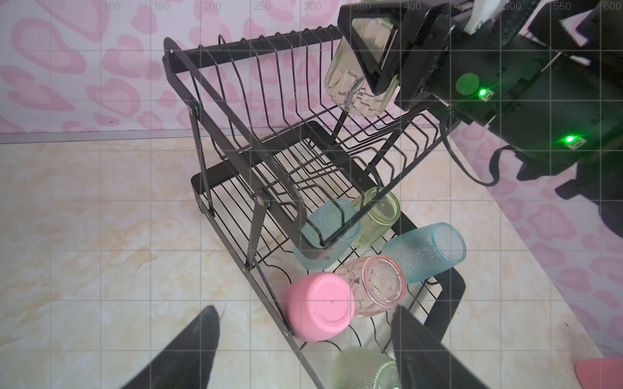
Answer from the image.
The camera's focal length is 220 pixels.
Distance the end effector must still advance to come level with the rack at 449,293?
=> 21.0 cm.
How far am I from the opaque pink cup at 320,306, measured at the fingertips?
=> 15.9 cm.
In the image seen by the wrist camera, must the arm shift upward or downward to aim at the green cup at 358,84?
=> Up.
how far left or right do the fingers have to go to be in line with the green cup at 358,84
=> 6.0 cm right.
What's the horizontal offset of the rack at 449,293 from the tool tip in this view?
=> 26.1 cm right.
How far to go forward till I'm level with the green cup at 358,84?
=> 20.5 cm.
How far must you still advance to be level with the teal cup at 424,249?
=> 18.9 cm.
